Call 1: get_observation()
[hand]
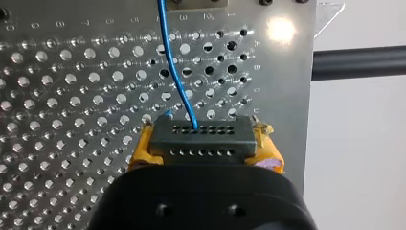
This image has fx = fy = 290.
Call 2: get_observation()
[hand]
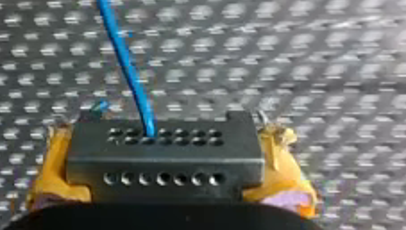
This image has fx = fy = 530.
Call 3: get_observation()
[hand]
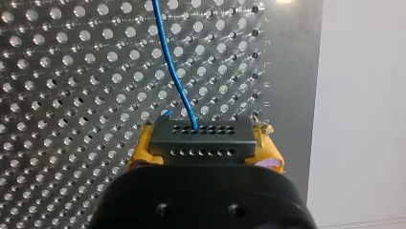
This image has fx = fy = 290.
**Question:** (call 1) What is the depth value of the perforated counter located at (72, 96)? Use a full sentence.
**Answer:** From where the picture was taken, the perforated counter located at (72, 96) is about 0.255 metres away.

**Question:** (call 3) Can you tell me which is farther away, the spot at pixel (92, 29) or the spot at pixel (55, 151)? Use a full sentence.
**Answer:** Of the spot at pixel (92, 29) and the spot at pixel (55, 151), the one with the larger depth is the spot at pixel (55, 151).

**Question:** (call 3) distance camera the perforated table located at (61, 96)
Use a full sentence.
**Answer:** By my estimate, the perforated table located at (61, 96) is 0.276 metres from the camera.

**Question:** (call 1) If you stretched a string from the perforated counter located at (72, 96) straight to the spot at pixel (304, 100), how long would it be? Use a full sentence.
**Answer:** The actual distance between the perforated counter located at (72, 96) and the spot at pixel (304, 100) is close to 0.211 metres.

